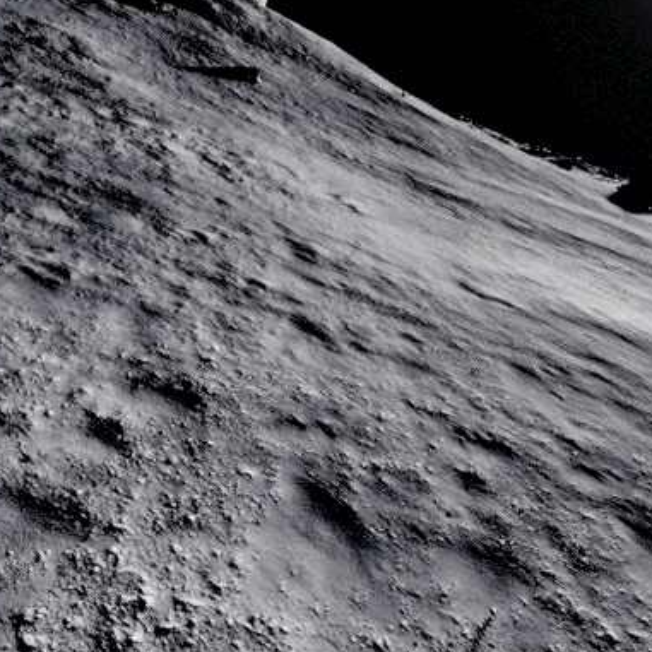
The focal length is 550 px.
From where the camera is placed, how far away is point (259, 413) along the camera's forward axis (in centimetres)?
668

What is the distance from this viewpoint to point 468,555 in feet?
17.4

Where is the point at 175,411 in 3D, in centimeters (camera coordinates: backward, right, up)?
(-636, -165, -97)

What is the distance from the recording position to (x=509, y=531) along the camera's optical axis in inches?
226

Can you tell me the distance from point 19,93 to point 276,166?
9273mm

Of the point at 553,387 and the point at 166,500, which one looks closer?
the point at 166,500

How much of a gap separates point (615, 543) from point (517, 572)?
1.61m

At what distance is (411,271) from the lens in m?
14.6

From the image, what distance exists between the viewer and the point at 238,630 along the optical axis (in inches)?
161

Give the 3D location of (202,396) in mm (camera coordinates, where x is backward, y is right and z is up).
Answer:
(-6735, -1432, -846)

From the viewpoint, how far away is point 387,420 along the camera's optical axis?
7.19 meters

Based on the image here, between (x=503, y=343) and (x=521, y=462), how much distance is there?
14.8 feet

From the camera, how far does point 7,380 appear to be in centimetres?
618

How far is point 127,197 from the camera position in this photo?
13.9 m

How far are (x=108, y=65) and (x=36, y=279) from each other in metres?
28.7

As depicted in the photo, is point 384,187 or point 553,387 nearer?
point 553,387

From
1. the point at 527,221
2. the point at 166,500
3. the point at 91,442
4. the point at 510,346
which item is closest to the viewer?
the point at 166,500

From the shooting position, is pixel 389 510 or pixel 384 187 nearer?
pixel 389 510

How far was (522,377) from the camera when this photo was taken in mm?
9674

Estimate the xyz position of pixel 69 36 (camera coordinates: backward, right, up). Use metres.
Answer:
(-34.76, -14.79, 16.93)

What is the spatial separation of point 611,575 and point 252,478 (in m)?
3.95

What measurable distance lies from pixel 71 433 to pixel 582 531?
18.5ft

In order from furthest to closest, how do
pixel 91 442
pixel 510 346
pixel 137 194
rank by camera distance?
pixel 137 194
pixel 510 346
pixel 91 442
